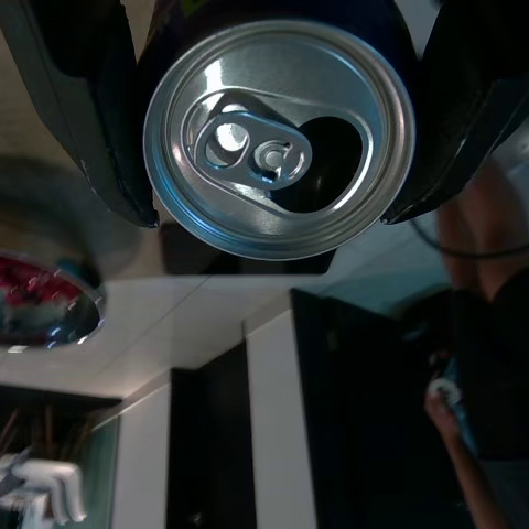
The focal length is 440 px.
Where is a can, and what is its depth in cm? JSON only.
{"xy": [278, 137], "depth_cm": 8.2}
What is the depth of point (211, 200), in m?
0.095
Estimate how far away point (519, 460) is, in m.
0.873
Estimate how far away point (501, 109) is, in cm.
6.5
